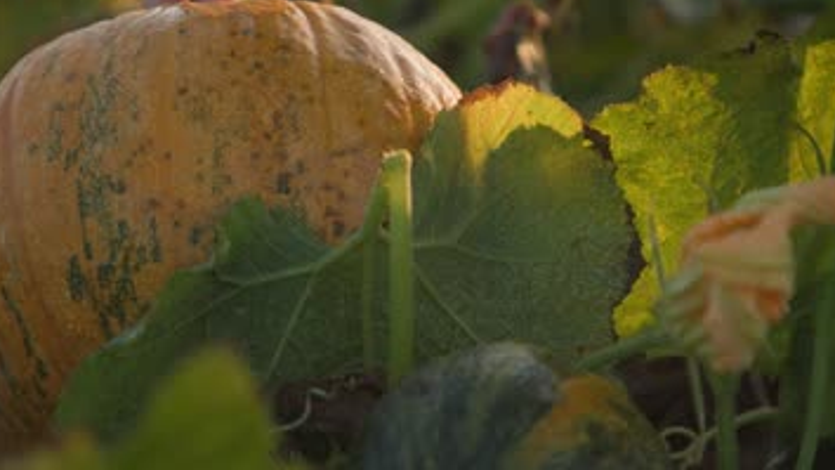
Operator: camera to the green plant stalk near (399, 265) distance pls
Robot: 99.2 cm.
Operator: What's the distance from my viewpoint to the pale orange squash blossom near (744, 270)?
Robot: 90.5 cm.
Operator: Give me the depth of the green pumpkin leaf near (468, 265).
Robot: 104.4 cm.
Operator: please estimate depth for the orange pumpkin in background near (149, 178)
Robot: 109.3 cm.
Operator: Please compute the straight-line distance between the pale orange squash blossom near (744, 270) and the green plant stalk near (399, 265).
Robot: 13.6 cm.
Operator: Estimate depth: pixel (64, 67).
Robot: 114.0 cm.
